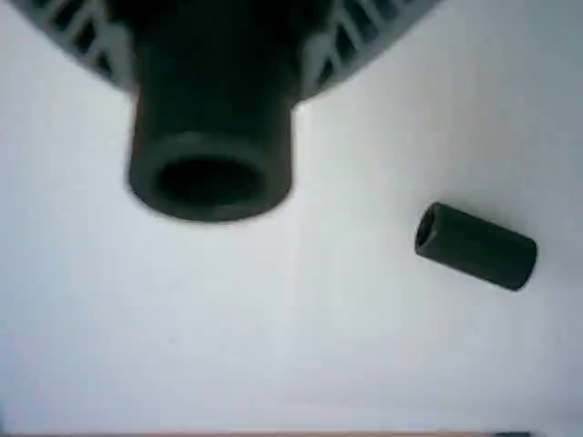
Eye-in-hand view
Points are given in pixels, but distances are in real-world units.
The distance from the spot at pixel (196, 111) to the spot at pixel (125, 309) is 10.0 in.
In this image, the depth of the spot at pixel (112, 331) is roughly 10.2 in.
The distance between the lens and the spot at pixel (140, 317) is 10.4 in.
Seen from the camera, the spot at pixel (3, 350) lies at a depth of 9.9 in.
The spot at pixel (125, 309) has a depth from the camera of 10.5 in.
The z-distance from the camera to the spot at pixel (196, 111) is 1.8 in.
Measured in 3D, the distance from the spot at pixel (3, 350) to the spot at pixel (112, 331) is 2.6 in.
